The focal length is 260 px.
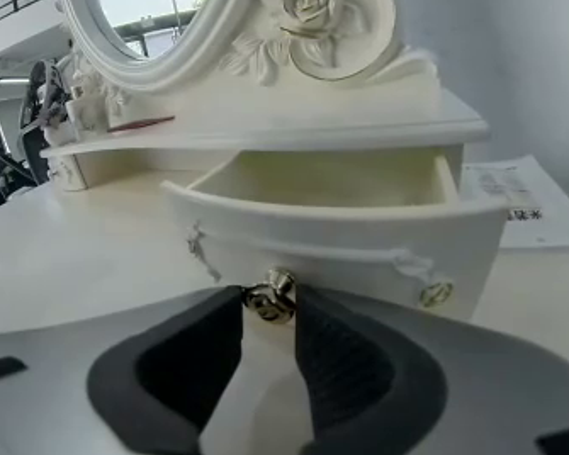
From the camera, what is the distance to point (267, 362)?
0.127m

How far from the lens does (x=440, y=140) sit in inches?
4.48

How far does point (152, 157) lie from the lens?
41.6 cm

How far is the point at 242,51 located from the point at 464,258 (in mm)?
291

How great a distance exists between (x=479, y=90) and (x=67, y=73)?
0.864 metres

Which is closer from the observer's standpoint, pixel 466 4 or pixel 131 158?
pixel 466 4

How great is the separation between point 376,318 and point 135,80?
1.462ft

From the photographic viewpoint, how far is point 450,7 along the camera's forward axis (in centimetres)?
29.9

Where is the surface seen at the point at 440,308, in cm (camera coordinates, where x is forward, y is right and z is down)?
(11.3, 7.2, 4.0)

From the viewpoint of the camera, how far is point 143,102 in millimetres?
363

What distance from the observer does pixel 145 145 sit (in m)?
0.235

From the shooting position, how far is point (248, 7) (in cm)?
20.8

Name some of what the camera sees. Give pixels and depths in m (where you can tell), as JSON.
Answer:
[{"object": "knob", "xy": [269, 292], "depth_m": 0.111}, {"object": "drawer", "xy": [320, 197]}]

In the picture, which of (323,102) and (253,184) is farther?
(323,102)

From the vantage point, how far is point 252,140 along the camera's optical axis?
0.519 ft

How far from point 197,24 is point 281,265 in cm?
29.8

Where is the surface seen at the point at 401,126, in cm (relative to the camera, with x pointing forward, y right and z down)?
(12.0, 6.2, -5.0)

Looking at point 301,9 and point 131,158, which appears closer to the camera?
point 301,9
